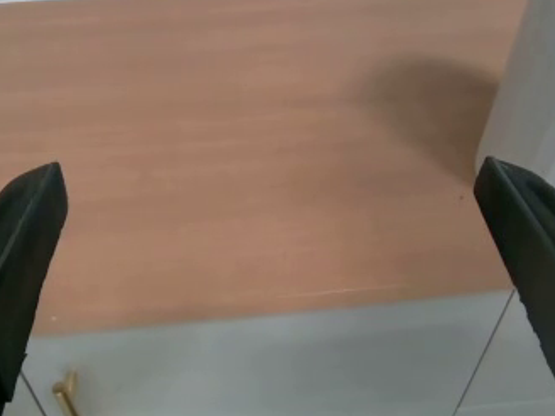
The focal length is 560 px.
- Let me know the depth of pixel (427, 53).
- 67.8 cm
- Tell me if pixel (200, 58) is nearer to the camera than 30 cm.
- Nope
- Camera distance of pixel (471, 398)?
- 58.9 cm
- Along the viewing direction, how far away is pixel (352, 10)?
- 76.7 cm
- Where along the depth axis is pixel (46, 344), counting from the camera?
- 36.7 cm
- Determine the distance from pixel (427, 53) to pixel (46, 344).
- 54.1 cm
